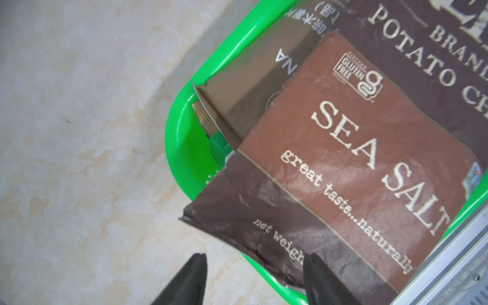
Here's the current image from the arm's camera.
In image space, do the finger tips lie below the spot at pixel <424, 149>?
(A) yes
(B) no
A
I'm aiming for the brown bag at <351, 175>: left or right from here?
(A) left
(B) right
B
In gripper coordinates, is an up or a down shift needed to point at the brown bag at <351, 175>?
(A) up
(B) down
A
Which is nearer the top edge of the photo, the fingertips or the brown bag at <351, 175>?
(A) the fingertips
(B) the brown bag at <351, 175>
B
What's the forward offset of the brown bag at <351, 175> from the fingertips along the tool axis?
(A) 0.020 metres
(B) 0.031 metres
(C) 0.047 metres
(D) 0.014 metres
B
